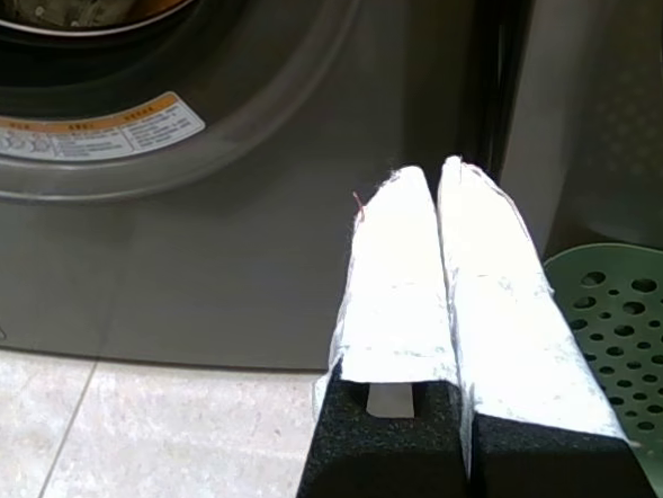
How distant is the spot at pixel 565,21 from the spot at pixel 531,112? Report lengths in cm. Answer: 7.8 cm
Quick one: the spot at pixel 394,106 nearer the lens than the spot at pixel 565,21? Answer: no
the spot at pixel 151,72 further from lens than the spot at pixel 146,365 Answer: no
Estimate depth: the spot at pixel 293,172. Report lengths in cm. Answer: 55.5 cm
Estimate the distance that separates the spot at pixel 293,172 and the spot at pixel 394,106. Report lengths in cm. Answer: 10.2 cm
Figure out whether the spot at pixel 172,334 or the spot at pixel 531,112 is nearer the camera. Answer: the spot at pixel 531,112
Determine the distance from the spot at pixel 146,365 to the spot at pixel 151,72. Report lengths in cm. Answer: 40.5 cm
